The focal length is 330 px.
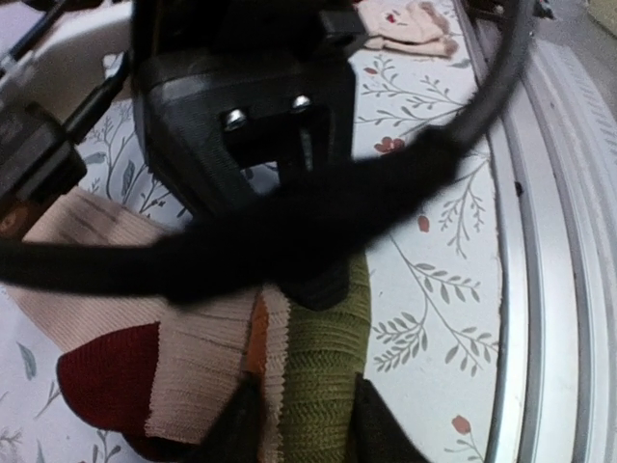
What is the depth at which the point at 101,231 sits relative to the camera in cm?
15.3

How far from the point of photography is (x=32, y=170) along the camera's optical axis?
0.064 m

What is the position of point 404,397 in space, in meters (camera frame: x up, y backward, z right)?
(-0.063, -0.106, 0.036)

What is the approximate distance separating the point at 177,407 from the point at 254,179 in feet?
0.369

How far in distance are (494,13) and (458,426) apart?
1.229ft

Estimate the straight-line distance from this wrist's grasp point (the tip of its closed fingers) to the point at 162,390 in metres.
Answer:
0.050

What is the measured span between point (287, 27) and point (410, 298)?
0.351ft

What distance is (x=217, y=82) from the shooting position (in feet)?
0.257

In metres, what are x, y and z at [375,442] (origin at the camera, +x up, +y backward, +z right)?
(-0.046, -0.059, 0.015)

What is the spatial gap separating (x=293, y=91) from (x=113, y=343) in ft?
0.363

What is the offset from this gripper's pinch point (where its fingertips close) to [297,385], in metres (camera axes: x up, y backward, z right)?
(0.012, 0.017, -0.002)

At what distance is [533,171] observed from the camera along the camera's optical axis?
0.154 metres

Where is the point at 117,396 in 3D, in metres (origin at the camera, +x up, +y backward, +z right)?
(-0.061, -0.094, -0.068)

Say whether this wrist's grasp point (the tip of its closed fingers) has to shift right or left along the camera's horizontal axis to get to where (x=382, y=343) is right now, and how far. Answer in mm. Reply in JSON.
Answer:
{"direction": "right", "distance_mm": 29}

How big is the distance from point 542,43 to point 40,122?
38.5cm

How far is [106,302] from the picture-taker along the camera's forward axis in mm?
129

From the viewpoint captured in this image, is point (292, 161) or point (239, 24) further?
point (292, 161)

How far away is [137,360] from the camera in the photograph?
104mm

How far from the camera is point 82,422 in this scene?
10.5 cm

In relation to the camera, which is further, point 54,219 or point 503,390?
point 54,219

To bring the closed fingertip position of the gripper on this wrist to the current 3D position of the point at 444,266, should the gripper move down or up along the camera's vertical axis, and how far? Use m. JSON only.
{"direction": "up", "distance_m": 0.035}

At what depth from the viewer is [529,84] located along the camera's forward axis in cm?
19.8

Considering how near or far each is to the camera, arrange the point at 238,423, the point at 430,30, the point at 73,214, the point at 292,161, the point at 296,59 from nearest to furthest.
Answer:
the point at 238,423
the point at 296,59
the point at 292,161
the point at 73,214
the point at 430,30

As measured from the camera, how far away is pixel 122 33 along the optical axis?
0.075 meters

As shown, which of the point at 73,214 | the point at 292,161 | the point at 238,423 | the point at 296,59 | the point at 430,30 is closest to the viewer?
the point at 238,423

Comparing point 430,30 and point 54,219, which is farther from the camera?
point 430,30
